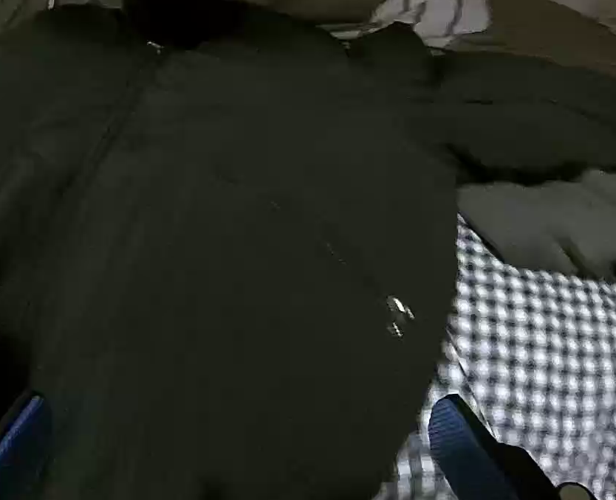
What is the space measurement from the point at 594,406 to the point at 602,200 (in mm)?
171

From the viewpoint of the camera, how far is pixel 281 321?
10.09 inches

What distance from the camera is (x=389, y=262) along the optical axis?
0.927 feet

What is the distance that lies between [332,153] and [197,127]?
0.112 m

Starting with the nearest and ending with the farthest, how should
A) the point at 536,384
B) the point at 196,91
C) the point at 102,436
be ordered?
the point at 102,436, the point at 536,384, the point at 196,91

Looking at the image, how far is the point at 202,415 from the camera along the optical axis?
22.9 cm

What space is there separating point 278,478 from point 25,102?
377 mm

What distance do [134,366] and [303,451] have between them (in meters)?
0.105

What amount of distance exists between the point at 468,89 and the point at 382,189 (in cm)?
17.5

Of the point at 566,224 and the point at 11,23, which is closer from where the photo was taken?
the point at 566,224

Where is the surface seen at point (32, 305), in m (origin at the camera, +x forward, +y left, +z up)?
(0.243, 0.169, -0.033)

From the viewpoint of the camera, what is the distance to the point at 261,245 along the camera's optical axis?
0.280 meters

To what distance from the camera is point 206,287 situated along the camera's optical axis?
0.860 feet

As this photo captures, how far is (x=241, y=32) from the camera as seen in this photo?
1.572 ft

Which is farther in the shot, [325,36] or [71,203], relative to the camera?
[325,36]

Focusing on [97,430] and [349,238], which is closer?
[97,430]

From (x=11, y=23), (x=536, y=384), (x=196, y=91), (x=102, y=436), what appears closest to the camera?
(x=102, y=436)

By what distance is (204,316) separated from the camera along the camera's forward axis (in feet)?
0.831

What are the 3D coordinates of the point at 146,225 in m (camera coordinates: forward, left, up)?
(0.283, 0.104, 0.017)

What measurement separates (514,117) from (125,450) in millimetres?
389

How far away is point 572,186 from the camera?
0.343m

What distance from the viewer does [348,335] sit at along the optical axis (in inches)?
10.10

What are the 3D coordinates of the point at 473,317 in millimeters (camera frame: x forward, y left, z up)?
(291, -112, -44)
